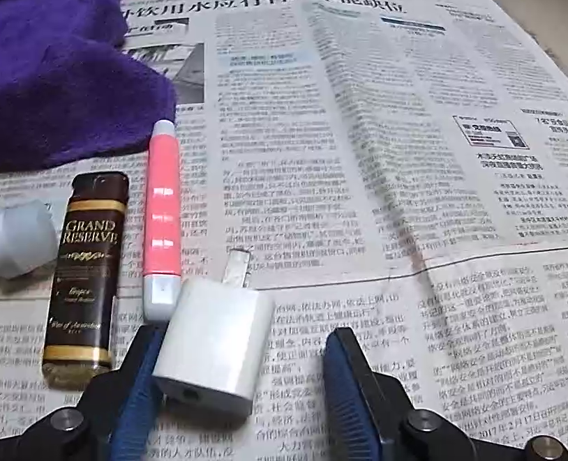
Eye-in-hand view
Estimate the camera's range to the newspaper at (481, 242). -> 0.152 meters.
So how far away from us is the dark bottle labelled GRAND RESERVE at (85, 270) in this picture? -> 0.126 meters.
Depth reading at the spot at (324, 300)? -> 0.138 meters.
